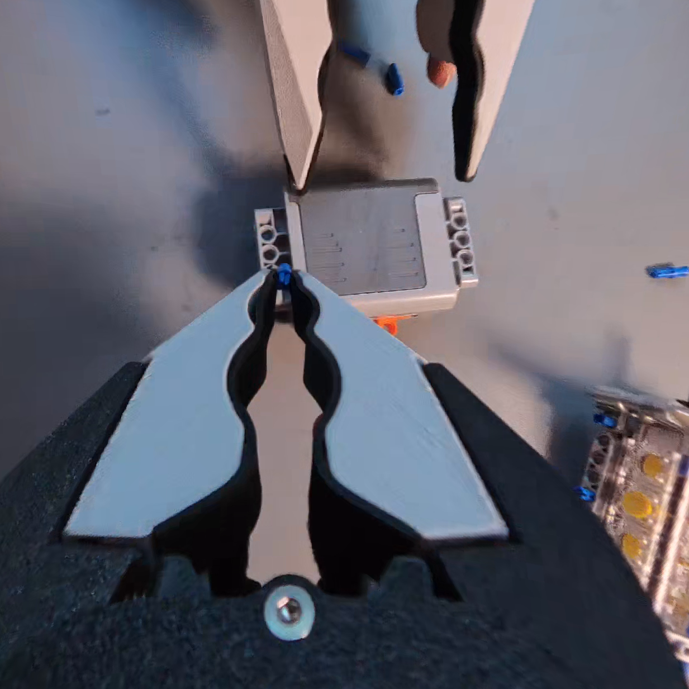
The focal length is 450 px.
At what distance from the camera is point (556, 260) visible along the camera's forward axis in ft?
0.766

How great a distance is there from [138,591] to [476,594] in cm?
4.4

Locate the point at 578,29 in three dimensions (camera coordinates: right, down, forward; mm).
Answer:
(121, -169, 252)

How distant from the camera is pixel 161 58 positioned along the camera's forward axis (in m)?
0.197

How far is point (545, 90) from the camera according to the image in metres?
0.243

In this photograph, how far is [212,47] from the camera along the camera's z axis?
204mm

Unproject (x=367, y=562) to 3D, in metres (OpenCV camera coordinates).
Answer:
(0.003, 0.035, 0.075)

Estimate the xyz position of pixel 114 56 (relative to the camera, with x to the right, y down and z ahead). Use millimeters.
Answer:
(-109, -135, 192)

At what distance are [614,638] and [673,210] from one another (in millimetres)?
256

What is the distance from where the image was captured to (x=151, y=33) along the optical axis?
0.647 ft

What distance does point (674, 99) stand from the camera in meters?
0.260

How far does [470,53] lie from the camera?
0.160 m

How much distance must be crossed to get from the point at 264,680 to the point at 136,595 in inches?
0.88

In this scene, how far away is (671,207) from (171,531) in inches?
11.20

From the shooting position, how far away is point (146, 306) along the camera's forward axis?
0.607ft

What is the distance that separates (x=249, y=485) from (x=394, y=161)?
0.621ft

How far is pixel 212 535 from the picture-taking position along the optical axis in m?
0.068

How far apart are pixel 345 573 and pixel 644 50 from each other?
0.308m
